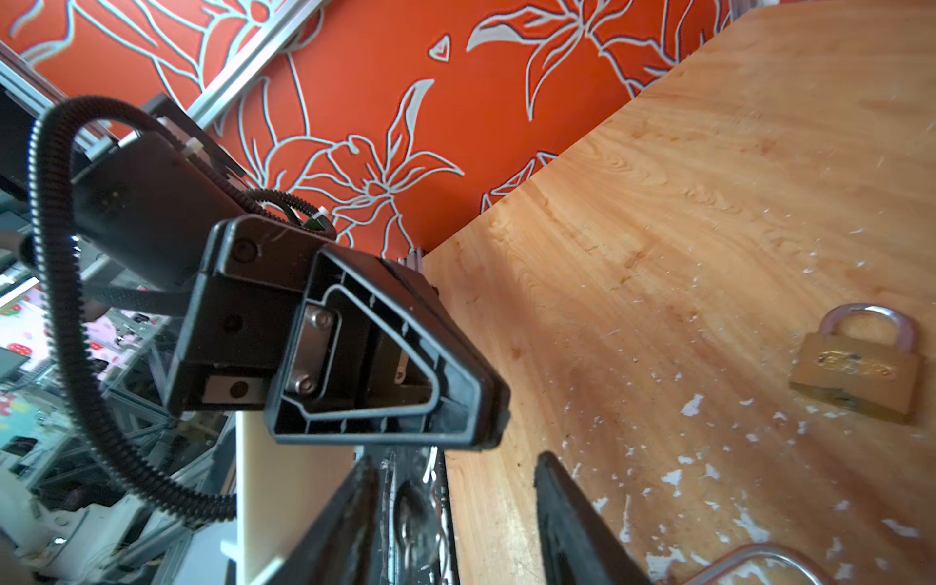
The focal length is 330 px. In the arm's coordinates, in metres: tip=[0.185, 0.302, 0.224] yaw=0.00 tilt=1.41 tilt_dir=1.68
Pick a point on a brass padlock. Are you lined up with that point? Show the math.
Brass padlock: at (840, 372)
Spot straight below the gripper: (452, 469)
Gap right in the image ≈ 0.162 m
Gap up in the image ≈ 0.084 m
Image right, in the arm's axes = (cos(yaw), sin(yaw)) = (cos(0.00), sin(0.00)) = (1.000, 0.000)
Image up, in the arm's axes = (-sin(yaw), cos(yaw)) = (0.000, 1.000)
Move = gap right × image right + gap up × image up = 0.162 × (1.000, 0.000) + 0.084 × (0.000, 1.000) = (0.162, 0.084) m
Goal = tip + move = (0.185, 0.302) + (0.162, 0.084) = (0.347, 0.386) m
Length of the move = √(0.162² + 0.084²) = 0.182 m
Lined up (within 0.02 m)? 0.182 ≥ 0.02, so no
